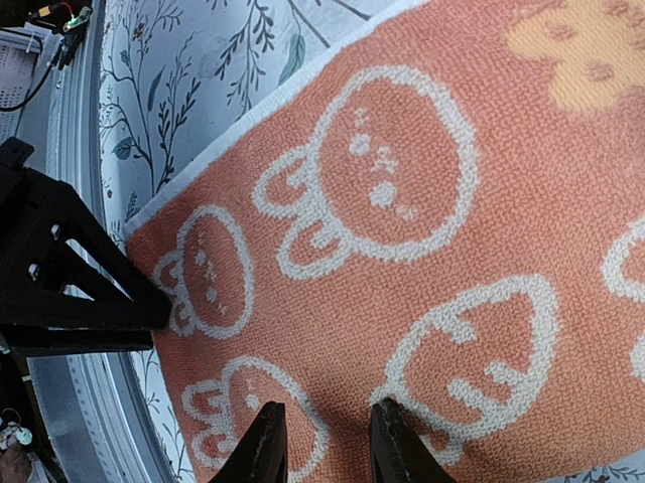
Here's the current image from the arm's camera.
Does the end effector need a leftward or rightward shift to align with the cloth located at (404, 253)?
right
How far ahead of your fingertips is the cloth located at (404, 253), counting only the way the gripper faces? Give it in cm. Number only.
1.1
Tell me whether the cloth located at (404, 253) is above or below the gripper axis in the wrist view, and how far. Give it in cm. Number only. Count up as positive.
+4.9
